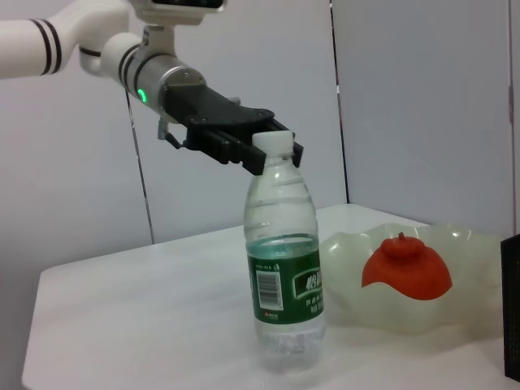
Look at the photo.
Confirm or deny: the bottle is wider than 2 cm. Yes
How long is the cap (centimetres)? 3.2 cm
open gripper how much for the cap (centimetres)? 2.0 cm
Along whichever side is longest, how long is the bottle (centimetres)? 20.9 cm
